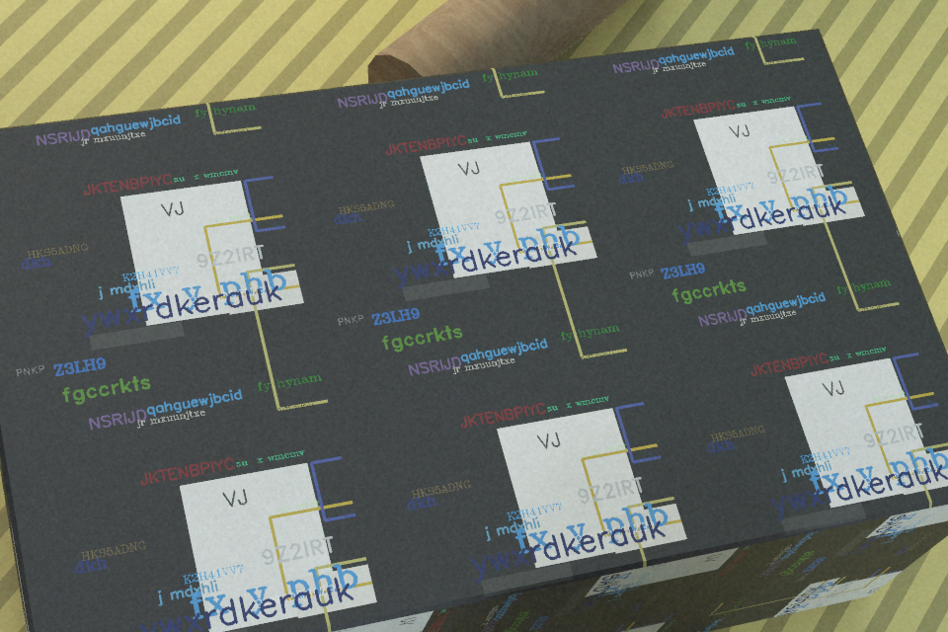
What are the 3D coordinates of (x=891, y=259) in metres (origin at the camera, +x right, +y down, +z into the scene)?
(0.076, -0.010, 0.325)

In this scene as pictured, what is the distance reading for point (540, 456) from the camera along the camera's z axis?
29.5 centimetres

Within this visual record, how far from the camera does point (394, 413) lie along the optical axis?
0.294 metres

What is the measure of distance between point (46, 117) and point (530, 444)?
0.471 ft

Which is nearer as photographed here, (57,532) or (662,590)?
(57,532)

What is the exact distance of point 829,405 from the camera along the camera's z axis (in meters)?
0.309

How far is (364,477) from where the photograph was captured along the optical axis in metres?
0.288

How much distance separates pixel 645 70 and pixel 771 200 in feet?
0.113

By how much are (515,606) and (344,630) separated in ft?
0.102

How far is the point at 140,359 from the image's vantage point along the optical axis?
29.0cm

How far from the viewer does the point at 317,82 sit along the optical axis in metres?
0.393

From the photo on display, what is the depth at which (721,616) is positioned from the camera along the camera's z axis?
13.50 inches

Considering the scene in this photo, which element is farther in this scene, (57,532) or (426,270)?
(426,270)

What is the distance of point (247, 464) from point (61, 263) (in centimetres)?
4.6

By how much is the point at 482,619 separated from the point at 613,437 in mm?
37

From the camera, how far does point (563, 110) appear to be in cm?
32.6

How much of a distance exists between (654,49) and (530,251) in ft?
0.170

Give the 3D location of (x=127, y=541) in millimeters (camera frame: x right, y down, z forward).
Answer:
(-54, 35, 276)

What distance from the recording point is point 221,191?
30.6cm

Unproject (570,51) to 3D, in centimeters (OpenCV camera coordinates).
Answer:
(2.2, -6.1, 40.9)

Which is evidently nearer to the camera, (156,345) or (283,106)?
(156,345)
